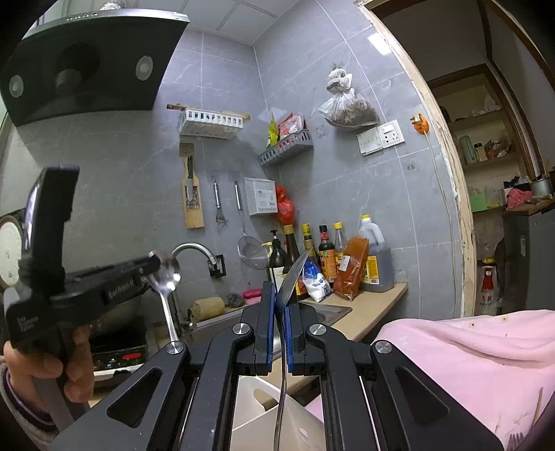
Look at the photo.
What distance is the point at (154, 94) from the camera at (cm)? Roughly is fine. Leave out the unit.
59
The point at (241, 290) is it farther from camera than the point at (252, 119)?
No.
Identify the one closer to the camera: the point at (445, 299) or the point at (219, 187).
point at (445, 299)
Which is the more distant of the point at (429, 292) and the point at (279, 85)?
point at (279, 85)
